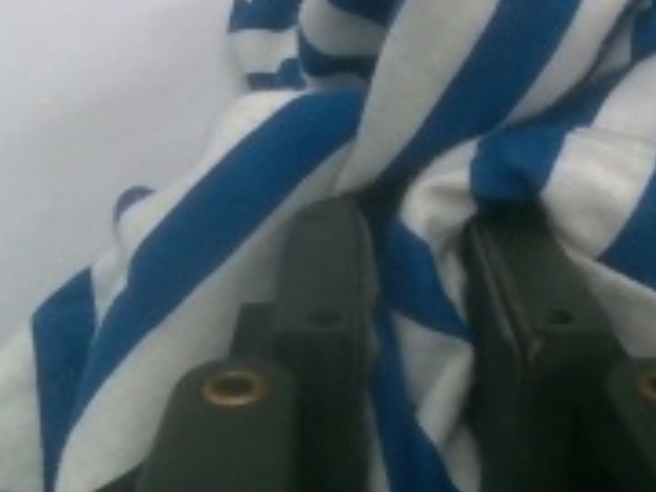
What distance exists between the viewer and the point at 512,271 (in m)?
0.08

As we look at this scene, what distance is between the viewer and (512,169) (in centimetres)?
9.4

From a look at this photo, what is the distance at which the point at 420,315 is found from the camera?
9.1 centimetres

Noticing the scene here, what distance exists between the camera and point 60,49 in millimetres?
171

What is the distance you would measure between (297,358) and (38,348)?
0.141ft

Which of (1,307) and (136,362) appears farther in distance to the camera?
(1,307)

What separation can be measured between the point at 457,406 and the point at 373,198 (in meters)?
0.03

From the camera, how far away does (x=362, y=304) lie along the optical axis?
0.08 meters

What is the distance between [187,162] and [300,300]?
85 millimetres

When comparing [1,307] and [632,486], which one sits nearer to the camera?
[632,486]

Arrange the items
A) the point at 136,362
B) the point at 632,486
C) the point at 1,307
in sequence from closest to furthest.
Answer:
the point at 632,486 → the point at 136,362 → the point at 1,307

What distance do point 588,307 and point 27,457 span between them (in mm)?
67

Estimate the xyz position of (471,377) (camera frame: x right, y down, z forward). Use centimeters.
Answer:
(1.6, 1.4, 8.8)

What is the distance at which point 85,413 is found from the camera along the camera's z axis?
8.8 centimetres

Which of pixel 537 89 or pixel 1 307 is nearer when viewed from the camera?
pixel 537 89

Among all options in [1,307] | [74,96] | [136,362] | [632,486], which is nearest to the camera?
[632,486]

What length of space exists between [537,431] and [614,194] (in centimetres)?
3.2

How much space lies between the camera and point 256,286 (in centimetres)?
9.6

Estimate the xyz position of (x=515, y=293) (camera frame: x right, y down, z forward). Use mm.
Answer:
(19, 5, 81)

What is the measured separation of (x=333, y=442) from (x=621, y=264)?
0.04 meters

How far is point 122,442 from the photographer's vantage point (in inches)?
3.37

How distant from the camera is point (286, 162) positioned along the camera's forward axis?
100 mm

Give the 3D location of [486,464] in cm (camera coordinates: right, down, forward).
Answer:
(1.7, 2.3, 8.4)
